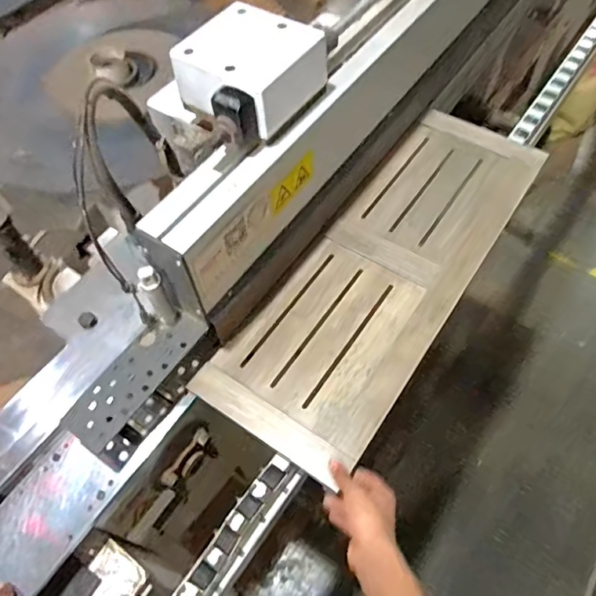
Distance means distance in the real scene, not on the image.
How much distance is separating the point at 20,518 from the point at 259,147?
1.978 ft

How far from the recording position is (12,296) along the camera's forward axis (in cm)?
204.3

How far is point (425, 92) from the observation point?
1060mm

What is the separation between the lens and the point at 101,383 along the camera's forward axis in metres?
0.73

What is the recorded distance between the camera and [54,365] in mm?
798

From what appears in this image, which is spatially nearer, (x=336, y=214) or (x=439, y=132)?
(x=336, y=214)

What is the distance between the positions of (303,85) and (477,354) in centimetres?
128.9

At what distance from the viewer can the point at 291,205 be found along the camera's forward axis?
802 mm

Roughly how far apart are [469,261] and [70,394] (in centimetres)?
67.1

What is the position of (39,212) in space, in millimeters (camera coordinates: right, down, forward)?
(-1009, -335, 2020)

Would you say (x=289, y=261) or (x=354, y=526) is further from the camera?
(x=289, y=261)

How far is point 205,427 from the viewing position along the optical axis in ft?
2.78

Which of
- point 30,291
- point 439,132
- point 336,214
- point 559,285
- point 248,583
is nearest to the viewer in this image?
point 336,214

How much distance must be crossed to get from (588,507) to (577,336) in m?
0.58

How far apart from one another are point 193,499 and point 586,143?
2.29m

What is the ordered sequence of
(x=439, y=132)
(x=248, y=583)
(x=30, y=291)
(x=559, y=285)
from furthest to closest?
(x=559, y=285)
(x=248, y=583)
(x=30, y=291)
(x=439, y=132)

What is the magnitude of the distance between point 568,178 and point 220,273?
212.6 centimetres

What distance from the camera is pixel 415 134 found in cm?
107.0

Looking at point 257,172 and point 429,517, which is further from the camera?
point 429,517

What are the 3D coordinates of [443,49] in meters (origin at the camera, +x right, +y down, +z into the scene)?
(0.291, -0.498, 1.035)

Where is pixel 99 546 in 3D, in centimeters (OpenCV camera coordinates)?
(-28.6, 35.7, 74.4)

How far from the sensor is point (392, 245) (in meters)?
0.92

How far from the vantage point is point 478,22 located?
1147 mm
